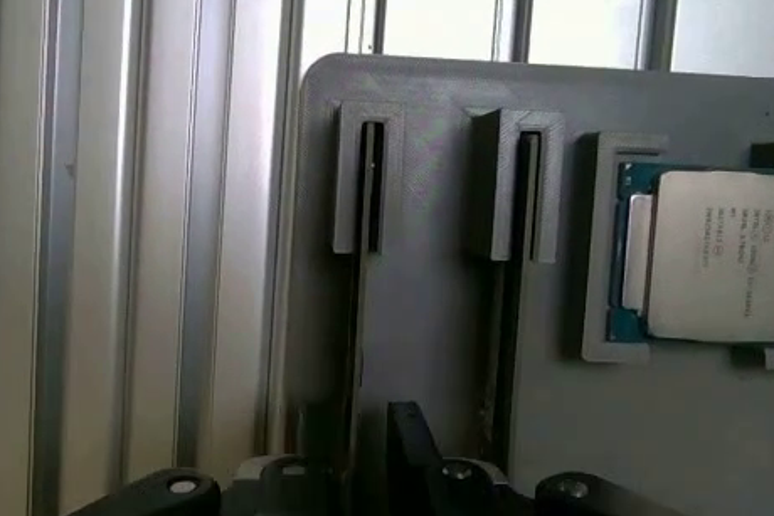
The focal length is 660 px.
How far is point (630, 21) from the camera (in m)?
0.179
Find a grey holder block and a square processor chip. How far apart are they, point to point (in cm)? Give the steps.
Grey holder block: pixel (616, 148), depth ≈ 16.2 cm
Square processor chip: pixel (717, 251), depth ≈ 16.1 cm
Offset across the image ≈ 3.5 cm
Depth offset = 16.2 - 16.1 = 0.1 cm
Total distance = √(offset across the image² + depth offset²) = √(3.5² + 0.1²) = 3.5 cm
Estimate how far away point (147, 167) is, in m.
0.180
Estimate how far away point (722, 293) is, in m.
0.161
